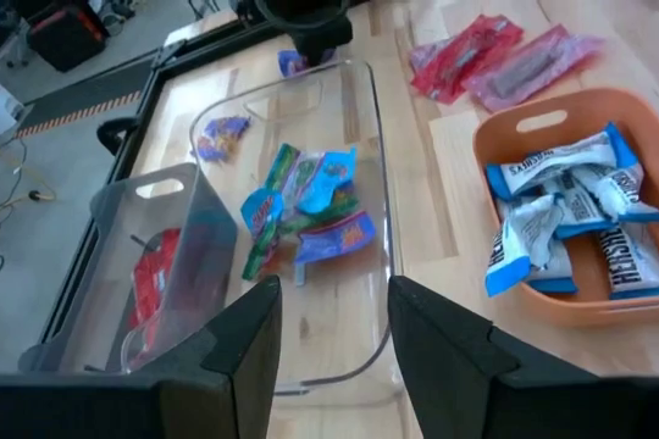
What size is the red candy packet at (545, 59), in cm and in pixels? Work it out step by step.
Actual size ≈ 11.1 cm
Endpoints: (478, 98), (587, 36)
Size in pixels = √((587 − 478)² + (98 − 36)²) = 125 px
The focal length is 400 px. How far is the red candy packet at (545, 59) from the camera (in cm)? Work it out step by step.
Depth = focal length × actual size ÷ size in pixels = 400 × 11.1 ÷ 125 = 35.5 cm
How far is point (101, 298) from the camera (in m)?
0.434
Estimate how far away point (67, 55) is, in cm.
362.6
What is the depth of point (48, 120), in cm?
324.1
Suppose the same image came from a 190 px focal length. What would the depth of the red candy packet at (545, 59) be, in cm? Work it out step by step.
Depth = focal length × actual size ÷ size in pixels = 190 × 11.1 ÷ 125 = 16.9 cm
